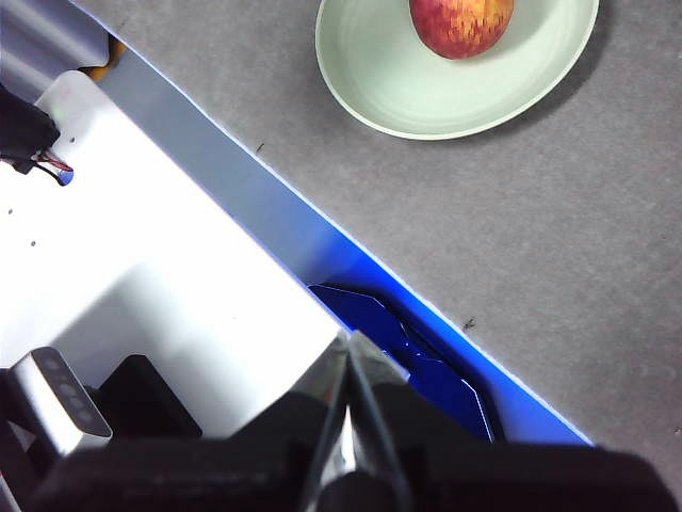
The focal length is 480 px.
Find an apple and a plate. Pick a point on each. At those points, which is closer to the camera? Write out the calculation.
Apple: at (460, 24), depth ≈ 31.3 cm
Plate: at (405, 85), depth ≈ 36.9 cm
Comparison: 31.3 < 36.9
Answer: apple
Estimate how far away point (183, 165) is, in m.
0.432
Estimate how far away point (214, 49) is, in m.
0.434
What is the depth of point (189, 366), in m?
0.372
